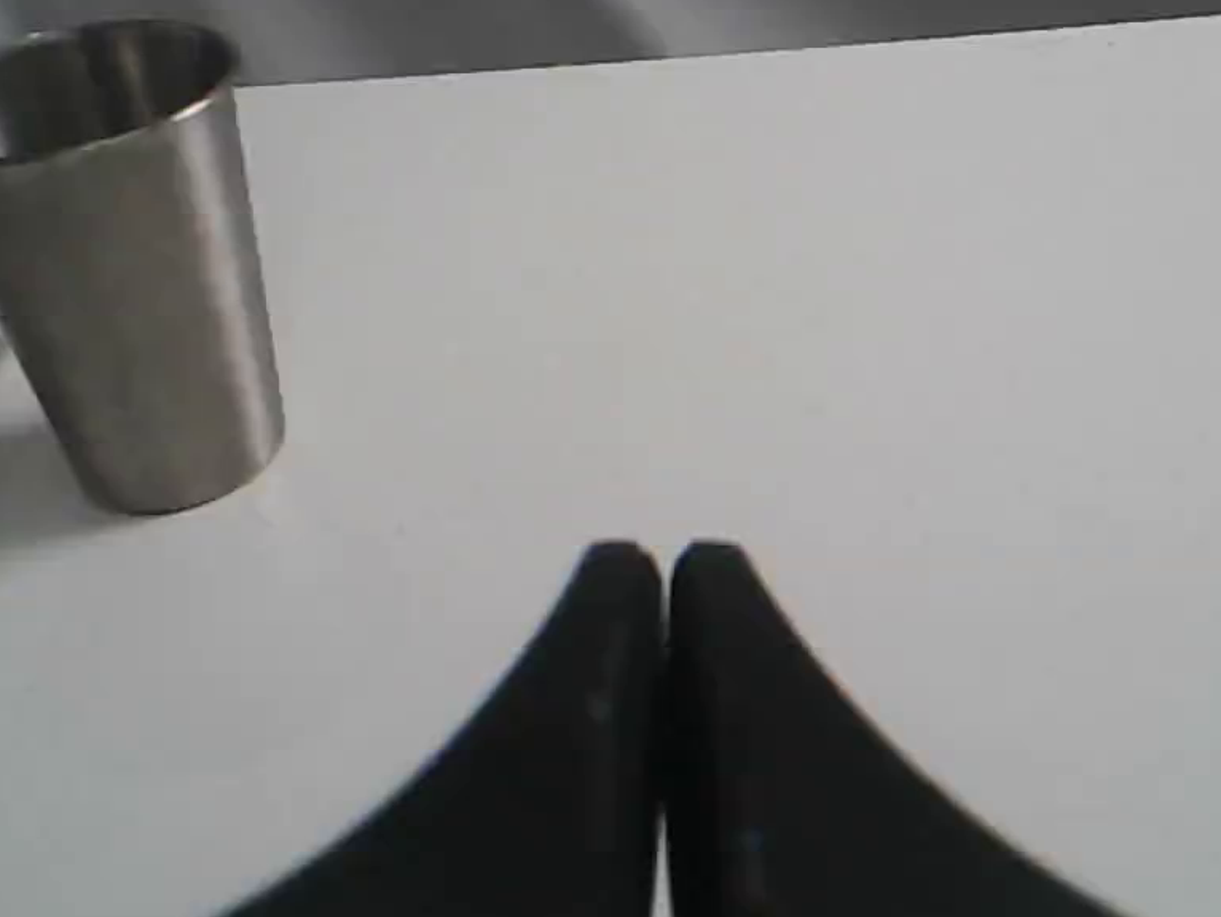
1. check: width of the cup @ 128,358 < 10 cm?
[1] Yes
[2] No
1
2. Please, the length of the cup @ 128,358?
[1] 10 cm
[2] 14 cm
2
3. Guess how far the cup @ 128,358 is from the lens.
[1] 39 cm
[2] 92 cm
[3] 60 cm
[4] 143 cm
1
